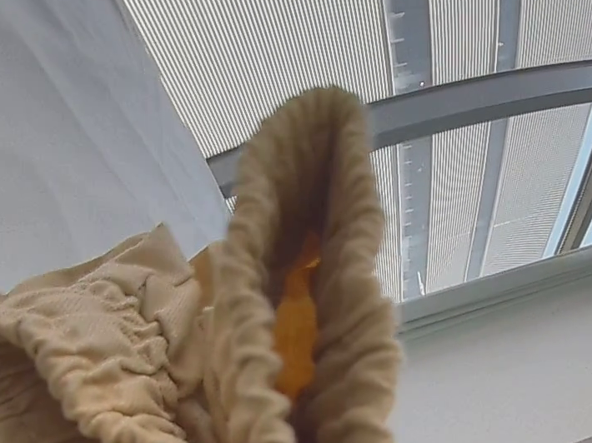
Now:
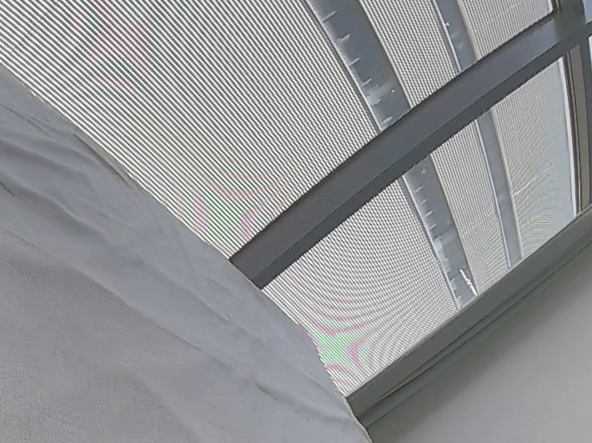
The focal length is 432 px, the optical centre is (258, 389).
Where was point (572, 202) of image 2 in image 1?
[551, 245]
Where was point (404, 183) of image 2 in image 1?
[405, 153]
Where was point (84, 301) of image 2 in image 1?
[13, 73]
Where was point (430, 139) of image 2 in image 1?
[439, 120]
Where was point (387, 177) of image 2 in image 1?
[382, 140]
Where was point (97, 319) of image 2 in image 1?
[20, 97]
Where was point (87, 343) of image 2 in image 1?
out of view
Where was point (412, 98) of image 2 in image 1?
[446, 75]
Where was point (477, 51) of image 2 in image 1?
[527, 60]
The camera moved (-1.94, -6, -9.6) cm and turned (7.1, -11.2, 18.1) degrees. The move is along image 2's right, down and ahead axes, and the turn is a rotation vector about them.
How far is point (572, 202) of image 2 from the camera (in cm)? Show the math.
In image 1: (551, 245)
Lens distortion: too large to triangulate
Depth by eye ~ 181.9 cm
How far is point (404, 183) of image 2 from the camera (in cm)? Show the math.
In image 1: (405, 153)
Lens distortion: too large to triangulate
Depth by eye ~ 141.3 cm
